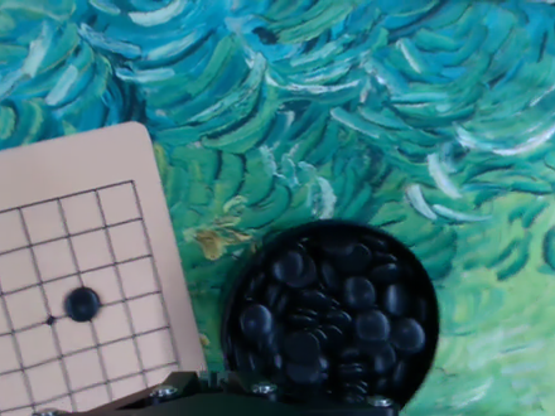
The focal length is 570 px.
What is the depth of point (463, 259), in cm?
38.6
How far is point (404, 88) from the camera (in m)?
0.368
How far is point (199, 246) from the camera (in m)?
0.361
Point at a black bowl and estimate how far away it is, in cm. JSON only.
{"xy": [329, 323], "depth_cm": 34.3}
